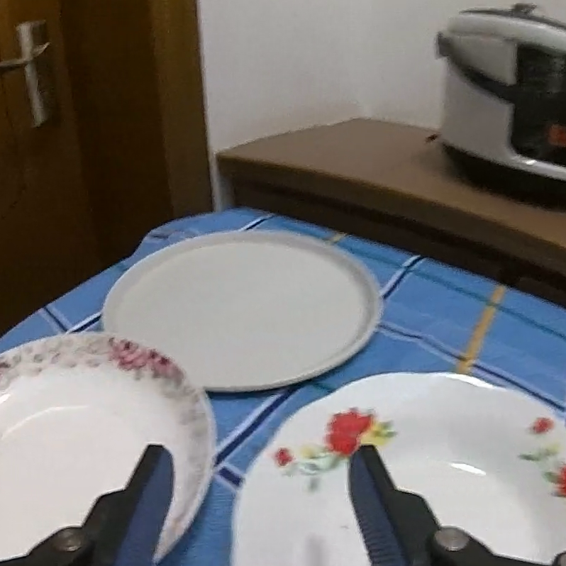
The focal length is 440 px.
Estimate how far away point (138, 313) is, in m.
0.309
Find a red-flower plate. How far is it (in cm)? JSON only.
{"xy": [484, 498], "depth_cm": 17.7}
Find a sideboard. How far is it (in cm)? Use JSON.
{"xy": [341, 159], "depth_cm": 47.3}
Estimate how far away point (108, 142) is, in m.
0.504
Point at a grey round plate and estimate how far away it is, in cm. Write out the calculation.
Pixel: (242, 315)
Edges: (101, 322), (381, 300)
Span in the image = sqrt((381 - 101)**2 + (322 - 300)**2) = 281 px
Real span ~ 19.8 cm
Distance = focal length * real span / span in the image = 440 * 19.8 / 281 = 31.0 cm
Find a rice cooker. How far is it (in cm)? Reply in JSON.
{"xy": [525, 110], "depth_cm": 30.7}
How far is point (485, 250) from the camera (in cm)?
35.6
